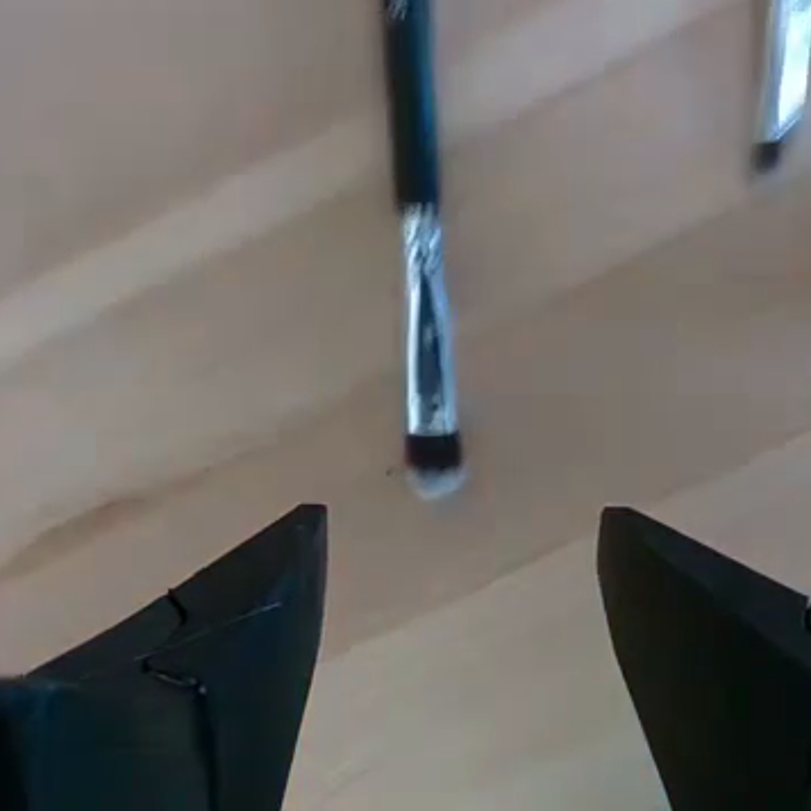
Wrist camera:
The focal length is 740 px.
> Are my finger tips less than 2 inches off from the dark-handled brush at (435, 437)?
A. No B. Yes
B
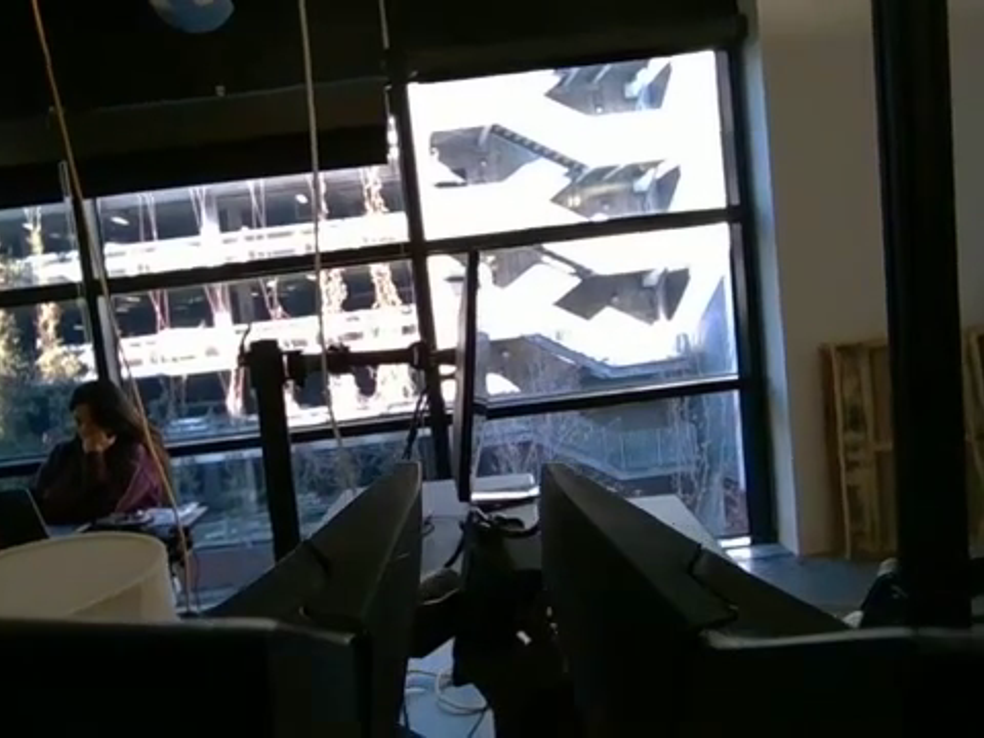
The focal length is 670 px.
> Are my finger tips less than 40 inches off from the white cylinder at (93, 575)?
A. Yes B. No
A
